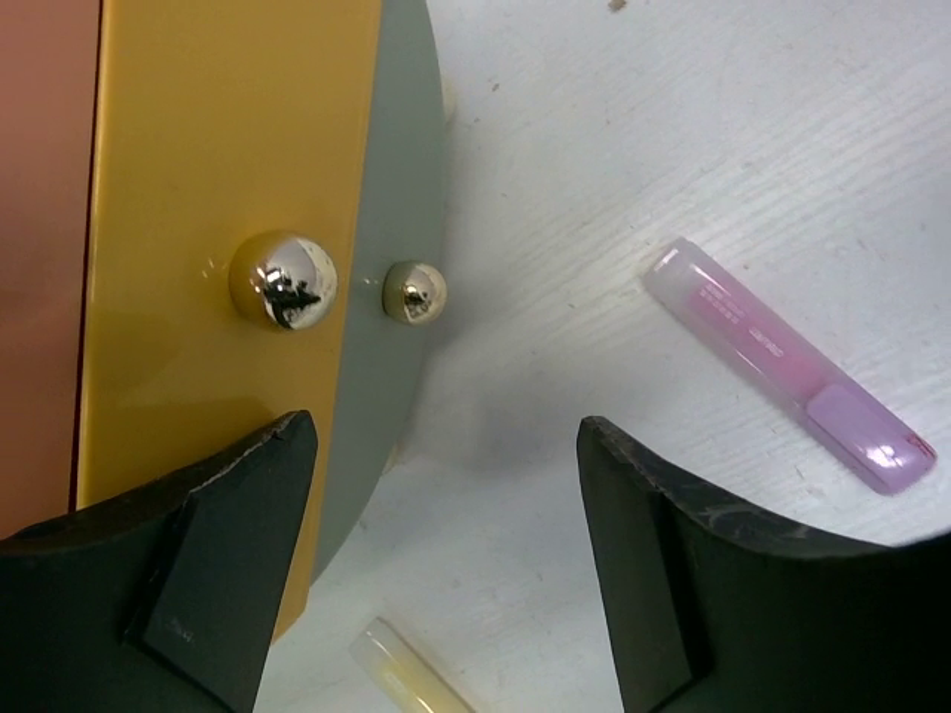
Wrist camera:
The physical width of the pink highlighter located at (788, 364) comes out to 0.024 m.
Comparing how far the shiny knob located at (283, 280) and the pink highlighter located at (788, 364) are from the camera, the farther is the pink highlighter.
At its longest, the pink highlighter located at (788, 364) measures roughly 0.116 m.
